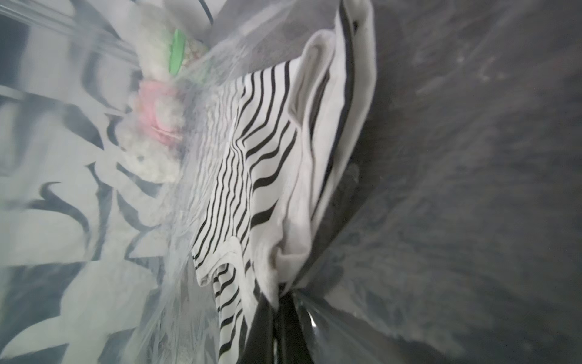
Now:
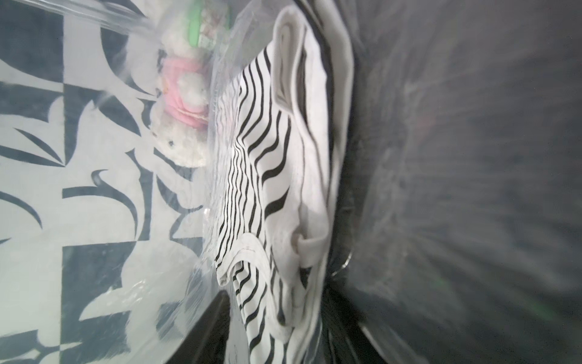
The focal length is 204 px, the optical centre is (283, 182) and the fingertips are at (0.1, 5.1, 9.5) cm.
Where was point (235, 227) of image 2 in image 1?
[223, 228]
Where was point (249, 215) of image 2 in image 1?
[238, 219]
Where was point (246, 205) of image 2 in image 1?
[239, 208]
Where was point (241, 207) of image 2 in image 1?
[232, 209]
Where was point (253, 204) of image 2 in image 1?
[244, 209]
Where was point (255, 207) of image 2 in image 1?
[245, 213]
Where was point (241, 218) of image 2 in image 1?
[230, 221]
